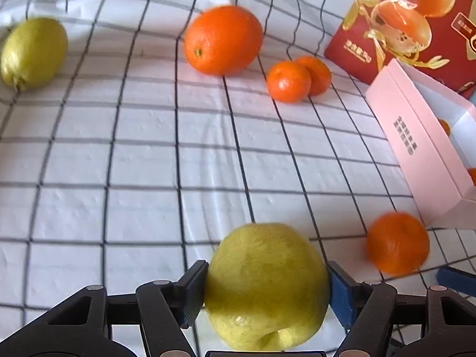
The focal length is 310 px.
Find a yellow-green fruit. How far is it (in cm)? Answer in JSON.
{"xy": [266, 286], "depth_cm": 10.9}
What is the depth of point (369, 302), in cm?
8.3
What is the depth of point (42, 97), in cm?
19.0
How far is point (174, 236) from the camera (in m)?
0.175
